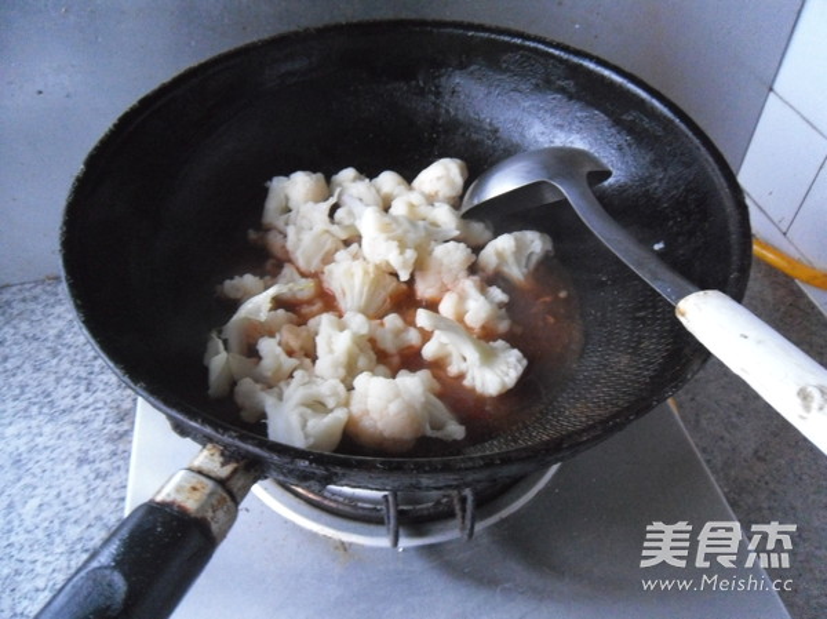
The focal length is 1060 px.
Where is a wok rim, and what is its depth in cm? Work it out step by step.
Position in the image: (396, 466)
Opposite edges: (93, 345), (743, 207)
Span in the image = √((743 - 93)² + (345 - 207)²) = 664 px
Real span ≈ 27.5 cm
Distance from the camera = focal length · real span / span in the image = 1060 · 27.5 / 664 = 43.9 cm
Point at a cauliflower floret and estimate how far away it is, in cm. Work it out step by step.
Position in the image: (399, 411)
Opposite edges: (350, 407), (463, 428)
Span in the image = √((463 - 350)² + (428 - 407)²) = 115 px
Real span ≈ 5.5 cm
Distance from the camera = focal length · real span / span in the image = 1060 · 5.5 / 115 = 50.7 cm
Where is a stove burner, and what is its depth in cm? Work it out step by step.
Position in the image: (399, 509)
Opposite edges: (269, 506), (550, 479)
Span in the image = √((550 - 269)² + (506 - 479)²) = 282 px
Real span ≈ 14.5 cm
Distance from the camera = focal length · real span / span in the image = 1060 · 14.5 / 282 = 54.5 cm
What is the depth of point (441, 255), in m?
0.590
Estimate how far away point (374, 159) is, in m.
0.662
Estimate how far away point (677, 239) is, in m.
0.570
